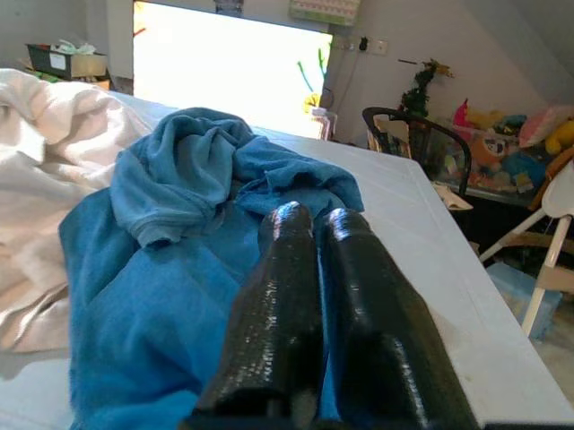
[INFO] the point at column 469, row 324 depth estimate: 29 cm.
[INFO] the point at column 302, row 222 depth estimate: 9 cm.
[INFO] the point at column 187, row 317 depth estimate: 17 cm.
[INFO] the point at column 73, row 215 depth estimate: 22 cm.
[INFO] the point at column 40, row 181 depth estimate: 22 cm.
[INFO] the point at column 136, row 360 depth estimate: 16 cm.
